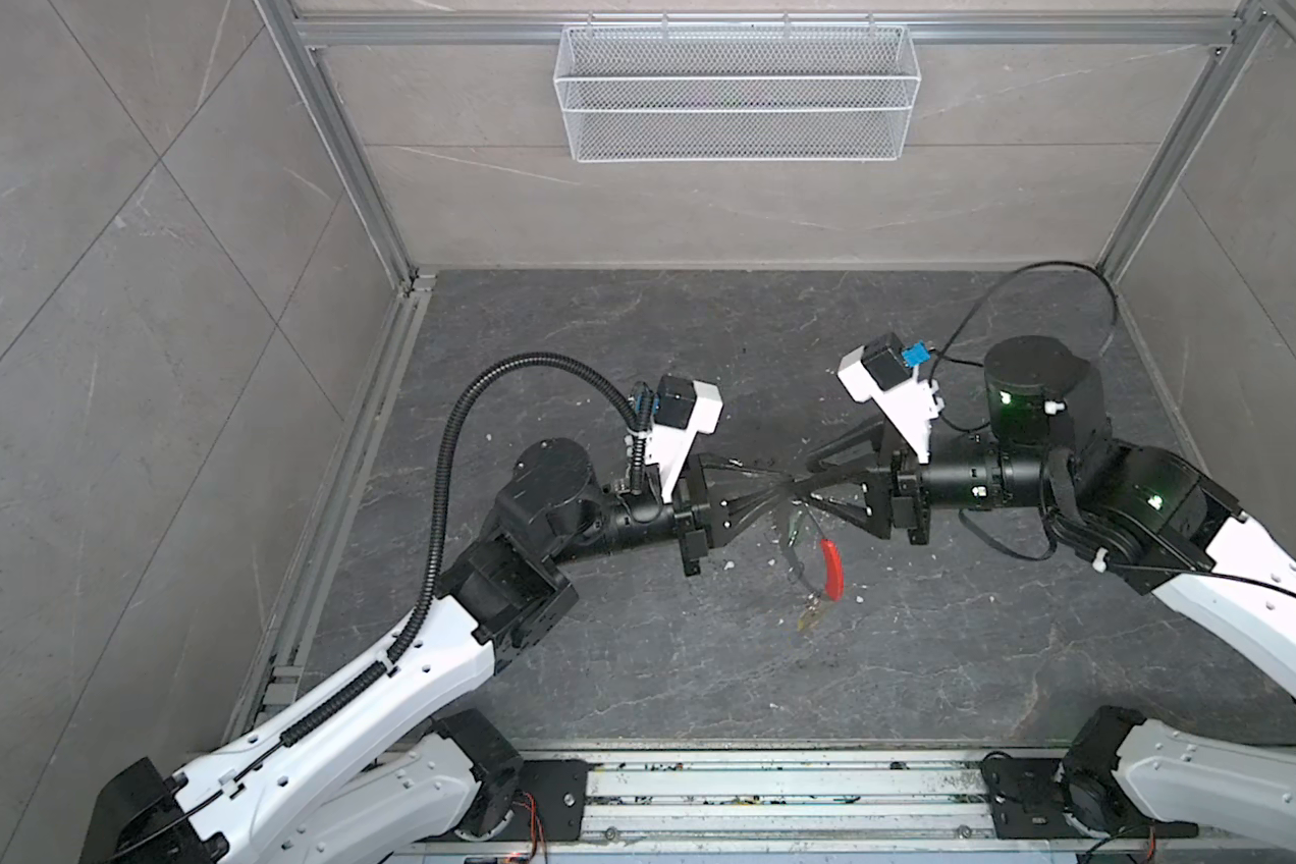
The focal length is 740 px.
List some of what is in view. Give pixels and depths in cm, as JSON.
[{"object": "aluminium base rail", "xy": [792, 798], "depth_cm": 76.7}, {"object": "white wire mesh basket", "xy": [614, 84], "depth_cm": 91.9}]
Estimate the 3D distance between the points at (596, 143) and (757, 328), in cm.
37.3
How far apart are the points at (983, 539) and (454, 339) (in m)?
0.853
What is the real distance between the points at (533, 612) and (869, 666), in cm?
45.7
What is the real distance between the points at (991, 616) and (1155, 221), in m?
0.686
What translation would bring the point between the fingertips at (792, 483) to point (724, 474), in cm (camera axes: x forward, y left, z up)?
-2.6, 5.6, 1.3
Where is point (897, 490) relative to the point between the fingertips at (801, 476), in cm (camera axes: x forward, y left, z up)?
-7.9, -6.0, 0.5
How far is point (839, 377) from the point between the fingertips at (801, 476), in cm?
10.7
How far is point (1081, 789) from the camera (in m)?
0.655
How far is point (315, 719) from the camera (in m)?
0.454
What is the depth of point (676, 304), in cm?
119.5
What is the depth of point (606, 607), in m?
0.882
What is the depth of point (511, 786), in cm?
66.7
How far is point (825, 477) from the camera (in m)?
0.568
